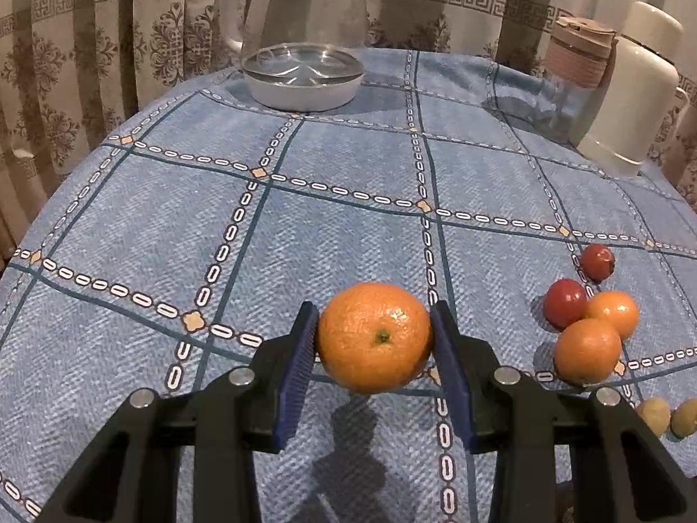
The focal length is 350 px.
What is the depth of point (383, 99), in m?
0.416
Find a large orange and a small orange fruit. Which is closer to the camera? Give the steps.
Large orange: at (372, 341), depth ~ 10.2 cm
Small orange fruit: at (613, 306), depth ~ 16.8 cm
Comparison: 10.2 < 16.8
Answer: large orange
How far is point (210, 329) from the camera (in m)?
0.153
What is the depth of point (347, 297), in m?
0.112
